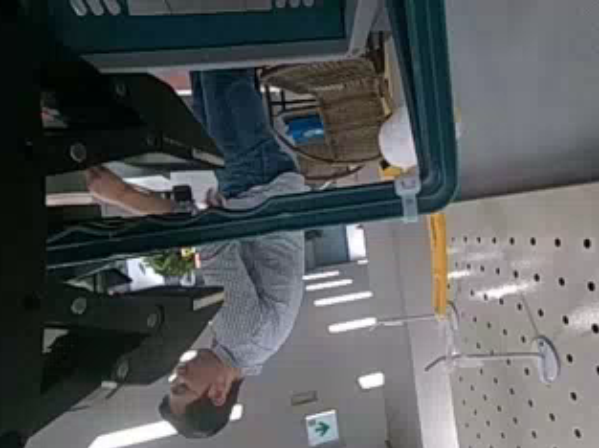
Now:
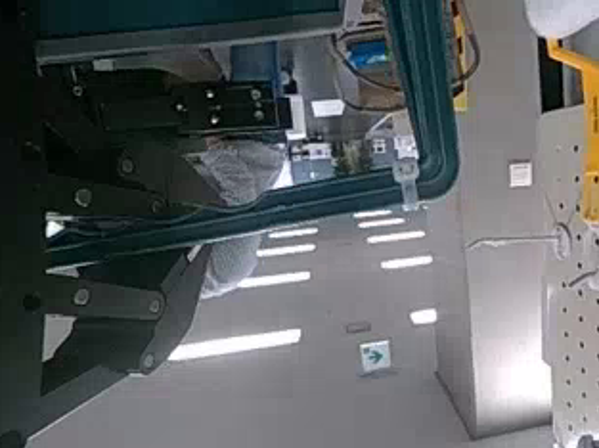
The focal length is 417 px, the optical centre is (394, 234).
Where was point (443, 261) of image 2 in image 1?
[386, 323]
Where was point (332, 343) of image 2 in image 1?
[275, 417]
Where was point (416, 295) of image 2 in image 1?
[362, 360]
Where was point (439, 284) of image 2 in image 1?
[383, 347]
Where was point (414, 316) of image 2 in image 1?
[362, 381]
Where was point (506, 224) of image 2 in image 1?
hidden
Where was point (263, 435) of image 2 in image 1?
out of view
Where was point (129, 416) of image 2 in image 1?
out of view
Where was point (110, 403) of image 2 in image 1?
out of view
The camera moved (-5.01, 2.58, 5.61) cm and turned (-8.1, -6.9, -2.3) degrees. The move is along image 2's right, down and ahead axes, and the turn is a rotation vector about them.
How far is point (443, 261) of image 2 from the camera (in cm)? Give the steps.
Same point in image 1: (386, 323)
Lens distortion: small
Corrected for the turn = (386, 323) rotated by (8.1, 6.9, 2.3) degrees = (434, 264)
Disparity in x = 434 - 443 = -9 px, too small to triangulate
Estimated depth ≈ 272.2 cm
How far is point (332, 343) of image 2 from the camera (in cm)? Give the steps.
Same point in image 1: (275, 417)
Lens distortion: small
Corrected for the turn = (275, 417) rotated by (8.1, 6.9, 2.3) degrees = (327, 343)
Disparity in x = 327 - 332 = -5 px, too small to triangulate
Estimated depth ≈ 345.8 cm
